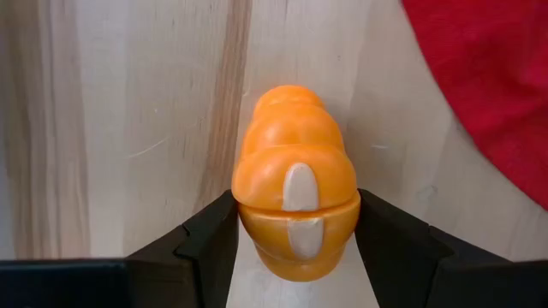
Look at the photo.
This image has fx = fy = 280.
Input: Does the orange toy fruit fit in 0.023m of space side to side? Write 1 for yes and 0 for no.
Output: 0
Input: Please tell me how long the orange toy fruit is. Reply in plain English.
Output: It comes to about 0.066m.
